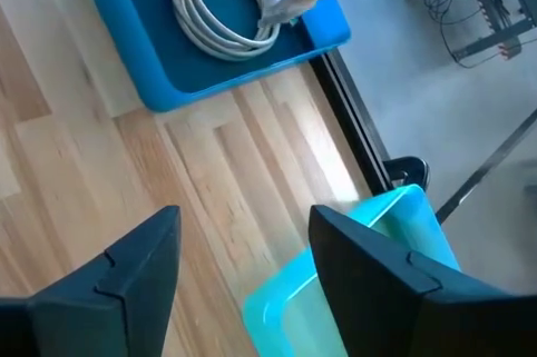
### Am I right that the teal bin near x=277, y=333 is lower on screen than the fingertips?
yes

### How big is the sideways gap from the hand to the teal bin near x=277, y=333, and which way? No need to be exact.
right 4 cm

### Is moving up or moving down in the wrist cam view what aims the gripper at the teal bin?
down

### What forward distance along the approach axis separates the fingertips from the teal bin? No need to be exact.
12 cm

